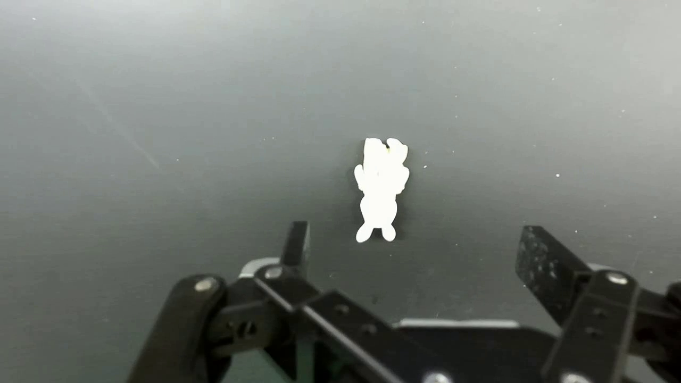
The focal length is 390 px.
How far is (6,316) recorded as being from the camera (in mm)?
433

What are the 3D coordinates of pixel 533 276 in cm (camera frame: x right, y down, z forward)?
(7.3, 3.2, 14.9)

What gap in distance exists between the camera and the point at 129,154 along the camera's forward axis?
1.242 ft

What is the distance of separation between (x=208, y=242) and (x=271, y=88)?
16.9 centimetres

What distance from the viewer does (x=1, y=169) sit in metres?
0.39

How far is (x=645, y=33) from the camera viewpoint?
12.86 inches

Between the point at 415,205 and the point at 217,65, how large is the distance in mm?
224

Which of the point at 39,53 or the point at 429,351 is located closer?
the point at 429,351

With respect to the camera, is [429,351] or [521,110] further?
[521,110]

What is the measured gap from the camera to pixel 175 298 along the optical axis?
10.2 centimetres

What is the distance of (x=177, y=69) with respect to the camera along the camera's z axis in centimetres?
35.4

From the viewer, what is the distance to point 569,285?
0.13 metres

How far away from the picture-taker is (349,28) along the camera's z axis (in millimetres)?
338

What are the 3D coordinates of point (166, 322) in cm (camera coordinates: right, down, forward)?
(-4.2, 3.1, 9.4)

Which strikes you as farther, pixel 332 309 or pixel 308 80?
pixel 308 80

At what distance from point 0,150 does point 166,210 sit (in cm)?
17.1

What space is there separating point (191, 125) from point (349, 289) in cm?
22.4

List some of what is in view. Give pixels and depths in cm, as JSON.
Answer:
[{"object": "plush toy", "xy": [379, 185], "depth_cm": 35.5}]
